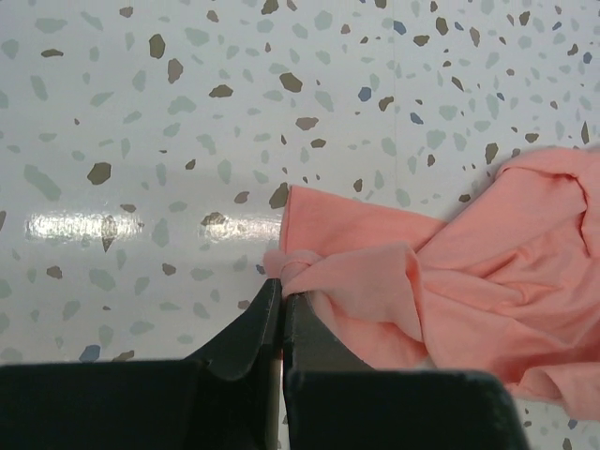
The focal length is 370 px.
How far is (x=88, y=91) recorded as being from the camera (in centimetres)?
27.7

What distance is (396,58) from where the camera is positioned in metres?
0.35

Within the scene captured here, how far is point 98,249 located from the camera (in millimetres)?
272

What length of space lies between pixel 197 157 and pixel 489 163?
289 millimetres

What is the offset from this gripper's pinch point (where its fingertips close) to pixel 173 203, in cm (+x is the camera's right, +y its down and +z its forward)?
(-9.7, -4.4, 14.1)

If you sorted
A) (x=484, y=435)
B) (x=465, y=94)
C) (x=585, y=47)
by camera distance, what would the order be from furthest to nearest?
(x=585, y=47) > (x=465, y=94) > (x=484, y=435)

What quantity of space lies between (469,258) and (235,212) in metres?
0.21

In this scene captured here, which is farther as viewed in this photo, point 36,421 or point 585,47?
point 585,47

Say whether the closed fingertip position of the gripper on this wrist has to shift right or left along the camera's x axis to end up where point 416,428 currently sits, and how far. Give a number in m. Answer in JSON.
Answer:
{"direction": "right", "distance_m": 0.017}

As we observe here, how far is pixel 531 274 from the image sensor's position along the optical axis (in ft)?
1.20

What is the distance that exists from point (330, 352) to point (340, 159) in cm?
26.8

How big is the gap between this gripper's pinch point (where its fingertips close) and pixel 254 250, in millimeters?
160

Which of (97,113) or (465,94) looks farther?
(465,94)

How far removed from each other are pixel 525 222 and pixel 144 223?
34.7 cm

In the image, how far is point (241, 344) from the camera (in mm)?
84

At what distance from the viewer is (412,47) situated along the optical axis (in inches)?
14.08

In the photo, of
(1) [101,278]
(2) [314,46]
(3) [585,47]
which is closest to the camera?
(1) [101,278]

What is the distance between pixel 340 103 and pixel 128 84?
0.18 meters

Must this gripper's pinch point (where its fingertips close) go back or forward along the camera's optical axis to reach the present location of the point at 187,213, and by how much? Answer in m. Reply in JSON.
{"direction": "forward", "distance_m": 0.143}

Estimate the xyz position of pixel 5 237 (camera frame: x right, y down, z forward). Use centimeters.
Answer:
(-21.4, 0.7, 25.7)

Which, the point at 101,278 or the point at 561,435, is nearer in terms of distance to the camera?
the point at 101,278

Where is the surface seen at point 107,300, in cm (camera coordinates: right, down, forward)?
(-14.9, 5.4, 27.2)

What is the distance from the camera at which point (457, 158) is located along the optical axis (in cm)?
36.4

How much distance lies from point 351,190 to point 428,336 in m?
0.14

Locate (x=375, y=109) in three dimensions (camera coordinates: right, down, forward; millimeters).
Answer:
(65, -112, 342)

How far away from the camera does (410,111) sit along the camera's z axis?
0.35 meters

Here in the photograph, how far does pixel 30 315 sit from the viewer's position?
0.26 metres
